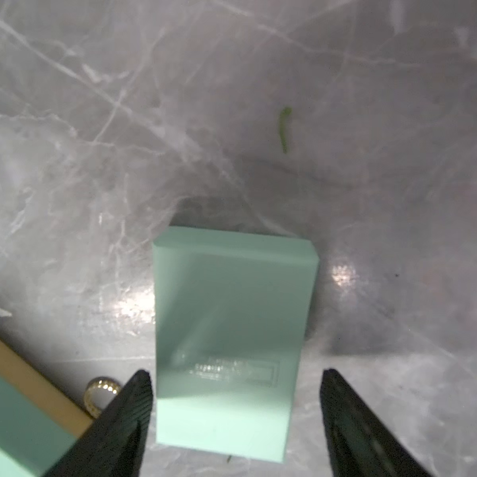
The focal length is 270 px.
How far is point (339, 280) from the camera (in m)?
0.10
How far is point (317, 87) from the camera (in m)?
0.08
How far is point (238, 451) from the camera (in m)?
0.10
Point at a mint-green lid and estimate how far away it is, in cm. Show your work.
Pixel: (231, 330)
Edge pixels: (155, 332), (300, 352)
Apparent size = √((300 - 155)² + (352 - 332)²) = 146 px
Actual size ≈ 4.8 cm
Depth = focal length · actual size / apparent size = 270 · 4.8 / 146 = 8.9 cm
